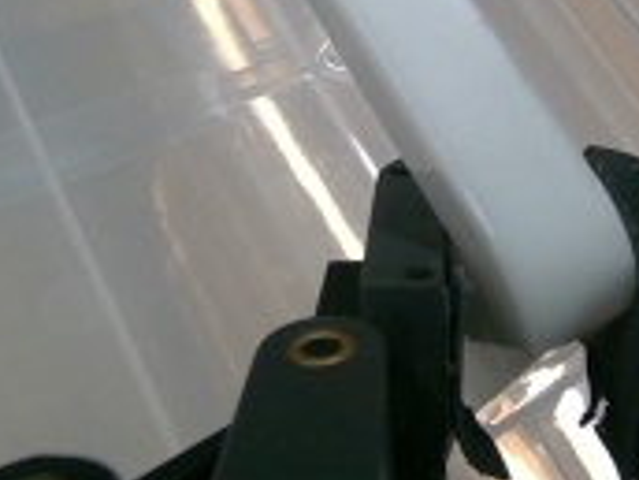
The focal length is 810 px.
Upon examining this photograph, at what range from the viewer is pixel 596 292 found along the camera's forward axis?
0.083 meters

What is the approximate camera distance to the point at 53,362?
0.258 m

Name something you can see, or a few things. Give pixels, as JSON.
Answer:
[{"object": "white bar handle", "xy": [406, 27]}]

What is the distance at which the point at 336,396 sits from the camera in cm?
6.6

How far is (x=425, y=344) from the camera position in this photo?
0.077 meters
